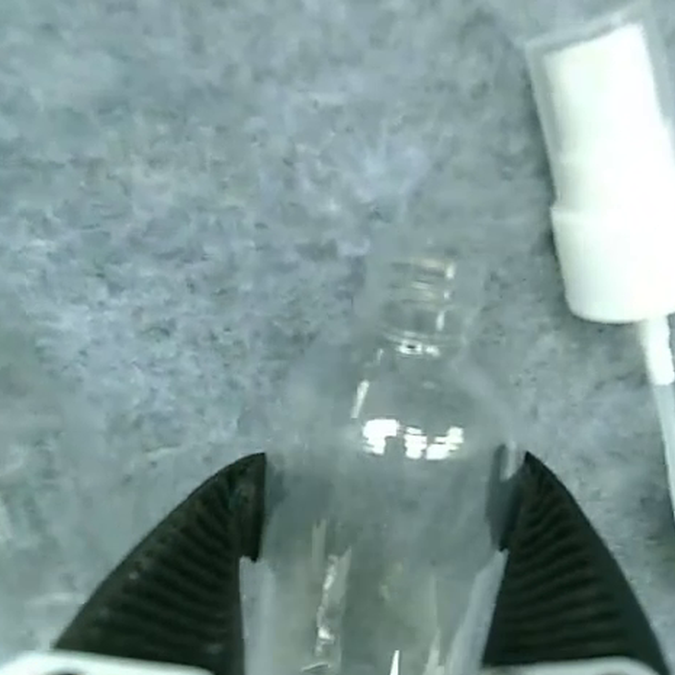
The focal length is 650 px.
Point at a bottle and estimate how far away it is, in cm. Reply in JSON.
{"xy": [392, 460], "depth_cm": 12.1}
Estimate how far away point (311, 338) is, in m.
0.12
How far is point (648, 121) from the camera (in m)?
0.09
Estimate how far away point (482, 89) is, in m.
0.10
